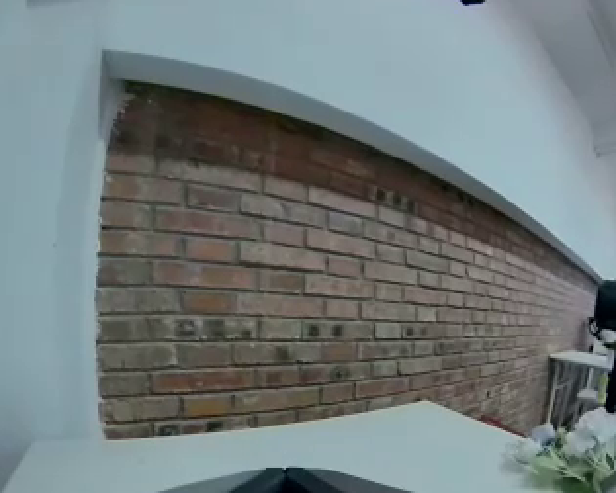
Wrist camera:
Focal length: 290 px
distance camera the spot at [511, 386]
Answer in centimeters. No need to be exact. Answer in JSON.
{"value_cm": 131}
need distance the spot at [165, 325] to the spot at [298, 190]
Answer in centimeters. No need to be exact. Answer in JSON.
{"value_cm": 46}
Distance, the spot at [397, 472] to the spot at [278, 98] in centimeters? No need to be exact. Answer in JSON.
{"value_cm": 74}
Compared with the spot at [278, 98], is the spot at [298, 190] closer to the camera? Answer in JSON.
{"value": false}
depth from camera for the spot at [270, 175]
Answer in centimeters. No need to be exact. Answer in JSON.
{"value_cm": 74}
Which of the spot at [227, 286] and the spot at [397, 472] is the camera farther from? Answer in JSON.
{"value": "spot at [227, 286]"}
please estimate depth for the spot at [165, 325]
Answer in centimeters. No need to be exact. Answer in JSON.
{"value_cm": 56}
